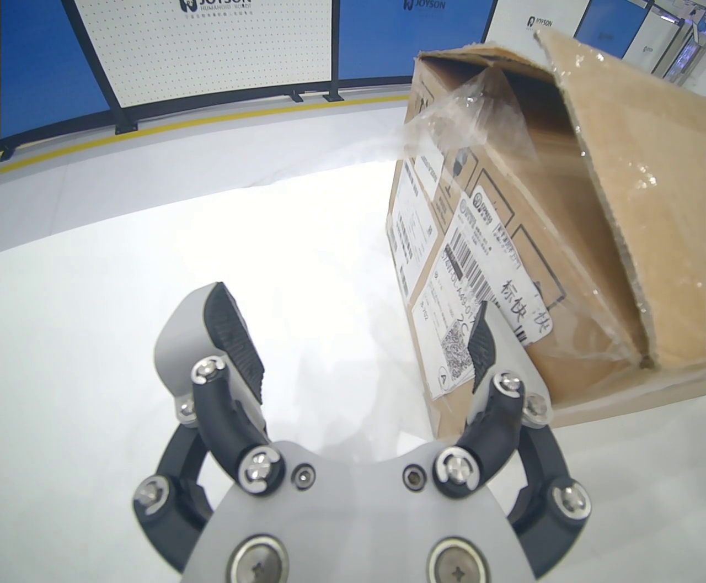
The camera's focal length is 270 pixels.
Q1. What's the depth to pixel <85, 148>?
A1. Estimated at 144.2 cm.

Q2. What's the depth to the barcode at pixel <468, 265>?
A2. Estimated at 13.2 cm.

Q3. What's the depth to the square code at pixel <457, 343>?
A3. Estimated at 15.0 cm.

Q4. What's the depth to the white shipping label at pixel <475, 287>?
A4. Estimated at 12.8 cm.

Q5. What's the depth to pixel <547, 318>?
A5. Estimated at 8.7 cm.

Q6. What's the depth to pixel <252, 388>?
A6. Estimated at 9.7 cm.

